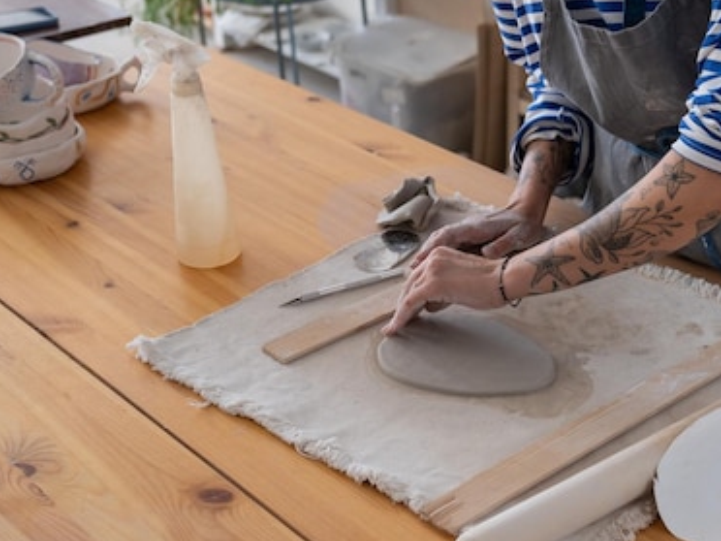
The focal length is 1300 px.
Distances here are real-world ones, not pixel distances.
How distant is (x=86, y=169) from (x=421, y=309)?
26.4 inches

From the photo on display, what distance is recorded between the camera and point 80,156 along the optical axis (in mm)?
1902

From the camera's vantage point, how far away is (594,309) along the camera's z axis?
4.78 feet

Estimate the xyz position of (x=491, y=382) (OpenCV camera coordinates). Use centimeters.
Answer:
(13, 11, 132)

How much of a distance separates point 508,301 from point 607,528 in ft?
1.04

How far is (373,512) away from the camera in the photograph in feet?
3.91

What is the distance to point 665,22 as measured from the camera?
140 cm

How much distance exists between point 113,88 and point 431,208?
649 mm

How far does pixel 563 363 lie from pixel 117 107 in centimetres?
98

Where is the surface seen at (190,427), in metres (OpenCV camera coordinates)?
(-0.17, 0.16, 1.32)

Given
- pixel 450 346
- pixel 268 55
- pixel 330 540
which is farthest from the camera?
pixel 268 55

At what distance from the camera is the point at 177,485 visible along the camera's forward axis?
4.06 ft

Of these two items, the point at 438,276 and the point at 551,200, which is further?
the point at 551,200

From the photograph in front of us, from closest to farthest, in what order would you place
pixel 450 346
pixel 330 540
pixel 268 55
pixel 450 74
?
pixel 330 540, pixel 450 346, pixel 450 74, pixel 268 55

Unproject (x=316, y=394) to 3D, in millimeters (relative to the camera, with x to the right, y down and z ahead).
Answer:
(-45, 128, 1350)

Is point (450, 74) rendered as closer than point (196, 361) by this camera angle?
No

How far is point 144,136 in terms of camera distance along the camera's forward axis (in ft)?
6.45

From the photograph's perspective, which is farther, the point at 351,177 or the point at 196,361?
the point at 351,177

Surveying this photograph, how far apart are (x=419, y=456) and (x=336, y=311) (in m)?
0.29

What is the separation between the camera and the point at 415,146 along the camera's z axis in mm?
1899

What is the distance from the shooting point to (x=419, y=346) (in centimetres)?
139

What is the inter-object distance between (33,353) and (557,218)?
26.3 inches

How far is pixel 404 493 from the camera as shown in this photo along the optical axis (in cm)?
120
